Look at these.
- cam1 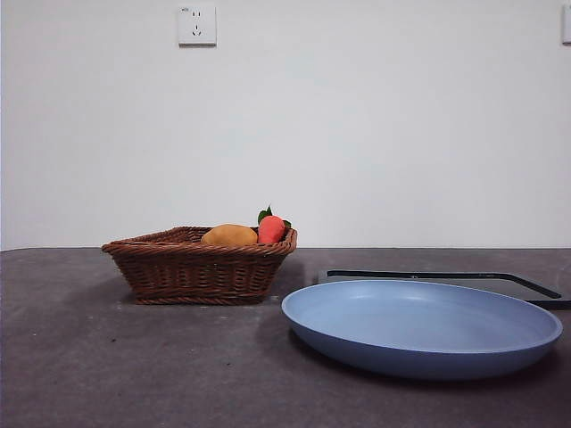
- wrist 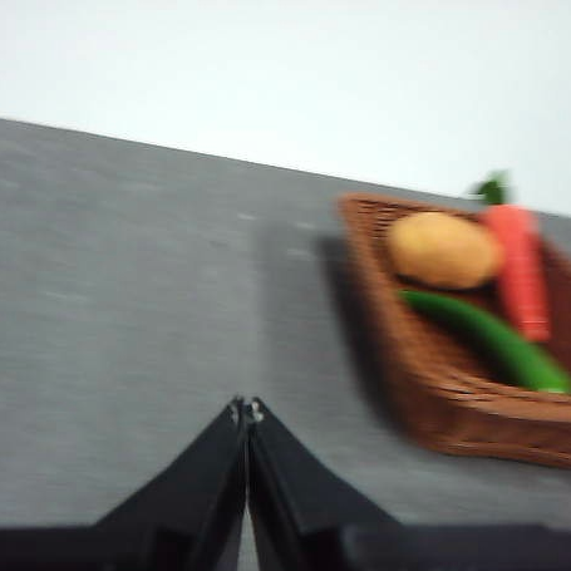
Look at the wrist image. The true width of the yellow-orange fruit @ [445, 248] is 63mm.
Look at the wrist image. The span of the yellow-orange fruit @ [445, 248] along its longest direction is 97mm.
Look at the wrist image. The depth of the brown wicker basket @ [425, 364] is 289mm.
